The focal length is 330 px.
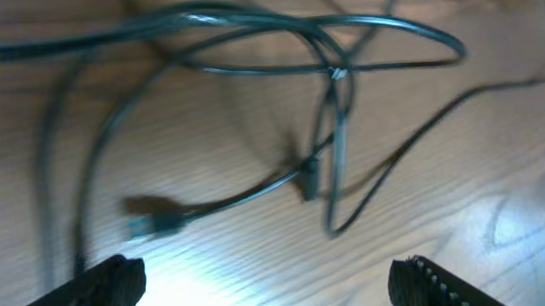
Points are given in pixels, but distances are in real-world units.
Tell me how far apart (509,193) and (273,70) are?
27.3cm

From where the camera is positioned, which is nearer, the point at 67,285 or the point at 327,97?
the point at 67,285

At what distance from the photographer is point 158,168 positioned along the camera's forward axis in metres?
0.191

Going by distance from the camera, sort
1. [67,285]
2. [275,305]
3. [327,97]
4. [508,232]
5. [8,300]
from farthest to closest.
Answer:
[508,232] > [327,97] > [275,305] > [8,300] > [67,285]

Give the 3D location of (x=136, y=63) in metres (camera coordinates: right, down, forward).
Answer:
(-0.079, -0.052, 0.189)

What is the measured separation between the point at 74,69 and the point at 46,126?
0.034 m

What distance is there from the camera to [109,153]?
0.181m

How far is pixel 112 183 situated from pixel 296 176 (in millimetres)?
117

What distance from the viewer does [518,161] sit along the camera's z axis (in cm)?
32.9

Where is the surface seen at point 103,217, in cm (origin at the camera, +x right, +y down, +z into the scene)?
(-9.4, 3.6, 17.8)

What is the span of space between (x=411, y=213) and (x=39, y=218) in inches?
10.21

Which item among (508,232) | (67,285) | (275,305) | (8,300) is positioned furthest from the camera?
(508,232)

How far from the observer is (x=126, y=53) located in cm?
18.7

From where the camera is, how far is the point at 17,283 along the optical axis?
16.1 centimetres

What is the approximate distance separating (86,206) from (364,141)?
19.4 cm

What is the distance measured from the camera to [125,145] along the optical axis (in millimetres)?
185

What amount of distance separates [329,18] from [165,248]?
19.8 centimetres

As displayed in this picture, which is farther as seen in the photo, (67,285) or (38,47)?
(38,47)

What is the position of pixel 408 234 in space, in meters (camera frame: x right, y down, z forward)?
(0.113, 0.068, 0.266)

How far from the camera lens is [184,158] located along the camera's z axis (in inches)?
7.77

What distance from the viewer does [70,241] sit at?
17.1cm

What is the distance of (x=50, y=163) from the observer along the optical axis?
17.0cm

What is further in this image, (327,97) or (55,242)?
(327,97)
